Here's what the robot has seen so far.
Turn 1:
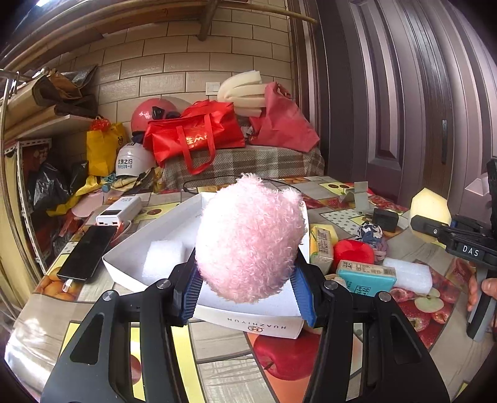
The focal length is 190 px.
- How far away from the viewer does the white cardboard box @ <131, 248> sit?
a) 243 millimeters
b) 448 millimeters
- a
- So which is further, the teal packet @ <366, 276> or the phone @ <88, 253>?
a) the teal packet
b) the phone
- b
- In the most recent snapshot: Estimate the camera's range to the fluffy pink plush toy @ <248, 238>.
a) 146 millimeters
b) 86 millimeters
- b
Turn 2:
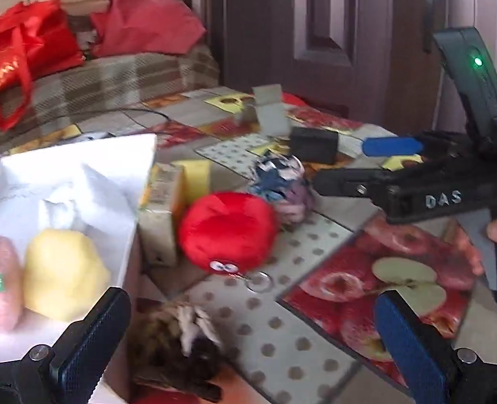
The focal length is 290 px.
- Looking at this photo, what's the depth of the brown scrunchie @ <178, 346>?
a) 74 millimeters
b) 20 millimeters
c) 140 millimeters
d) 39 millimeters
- c
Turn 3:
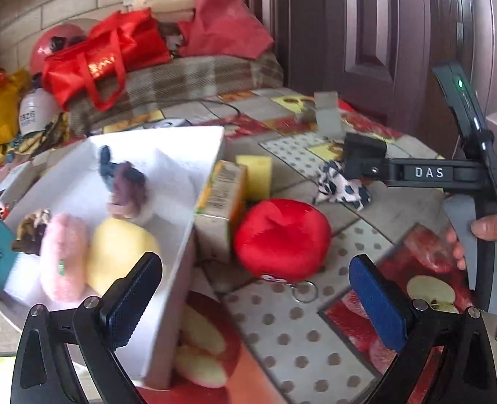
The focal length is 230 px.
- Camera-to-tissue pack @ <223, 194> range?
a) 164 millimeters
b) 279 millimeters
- a
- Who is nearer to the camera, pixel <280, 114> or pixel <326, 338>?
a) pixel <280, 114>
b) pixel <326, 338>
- b
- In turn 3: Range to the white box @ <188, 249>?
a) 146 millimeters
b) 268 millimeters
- a
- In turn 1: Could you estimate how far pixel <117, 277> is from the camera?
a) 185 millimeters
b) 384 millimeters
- a
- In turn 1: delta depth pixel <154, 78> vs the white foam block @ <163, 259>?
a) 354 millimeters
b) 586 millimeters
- b
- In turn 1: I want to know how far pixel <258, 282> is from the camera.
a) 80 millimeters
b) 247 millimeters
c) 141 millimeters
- a
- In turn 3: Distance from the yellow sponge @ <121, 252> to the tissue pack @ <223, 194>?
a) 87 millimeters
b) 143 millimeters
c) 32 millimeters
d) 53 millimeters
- a
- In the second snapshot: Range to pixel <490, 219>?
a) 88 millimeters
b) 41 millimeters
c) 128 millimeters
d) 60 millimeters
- c
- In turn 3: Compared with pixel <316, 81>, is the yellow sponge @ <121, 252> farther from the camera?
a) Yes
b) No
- b
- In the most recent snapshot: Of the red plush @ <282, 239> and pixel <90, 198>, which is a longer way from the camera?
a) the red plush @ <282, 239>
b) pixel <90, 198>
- b
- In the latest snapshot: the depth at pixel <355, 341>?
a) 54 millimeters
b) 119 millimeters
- b
